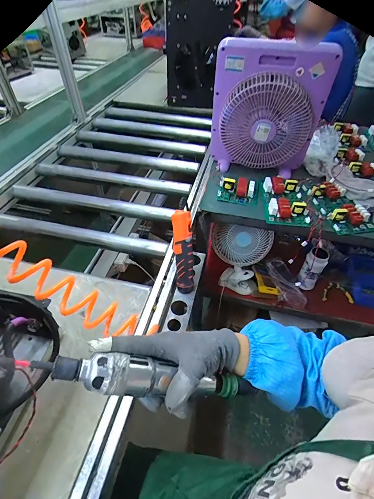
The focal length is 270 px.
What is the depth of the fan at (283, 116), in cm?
79.3
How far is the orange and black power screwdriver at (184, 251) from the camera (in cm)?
64.2
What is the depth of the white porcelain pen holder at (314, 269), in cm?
104.5
